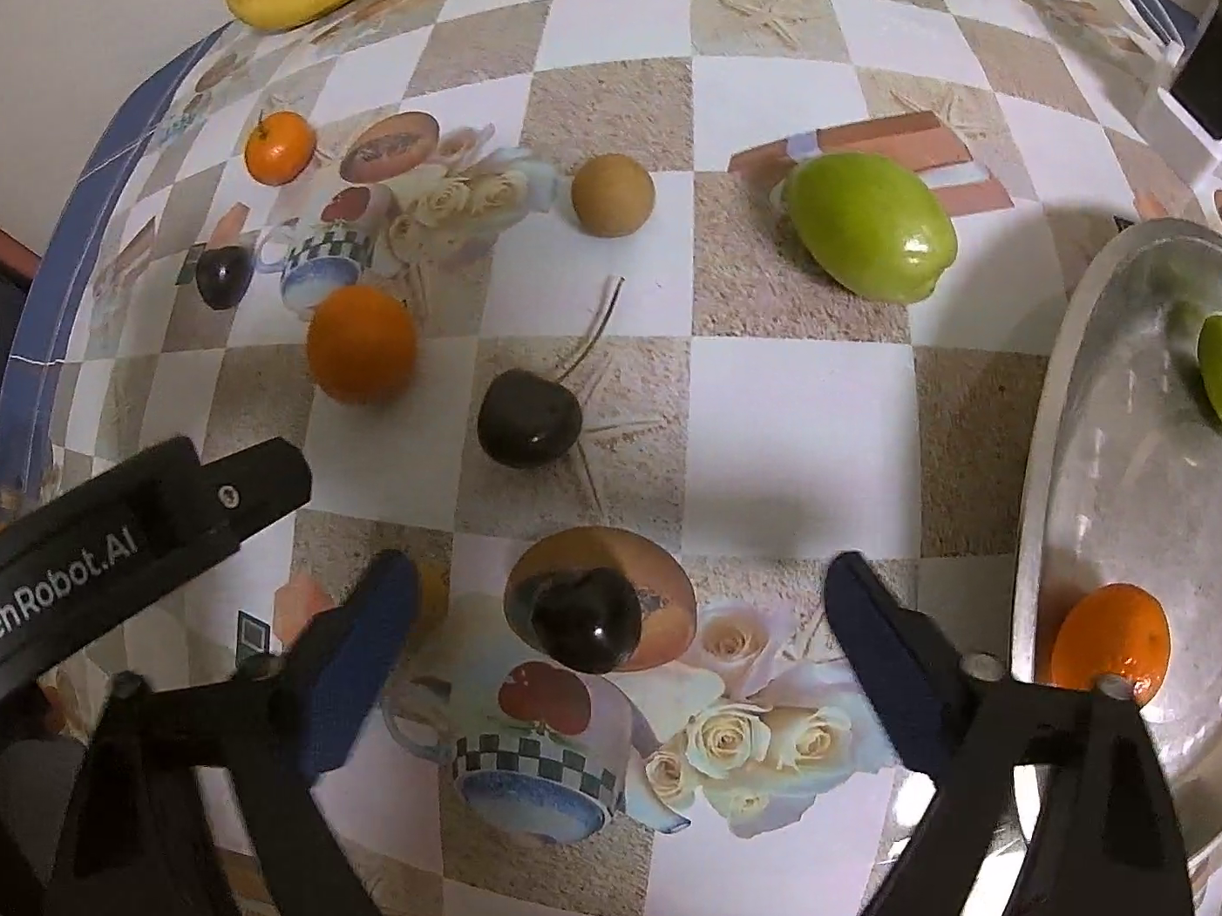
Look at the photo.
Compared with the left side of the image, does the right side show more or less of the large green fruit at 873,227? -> More.
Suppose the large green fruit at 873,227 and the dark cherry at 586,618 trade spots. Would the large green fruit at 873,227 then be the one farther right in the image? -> No.
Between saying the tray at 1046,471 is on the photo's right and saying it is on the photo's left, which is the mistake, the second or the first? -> The second.
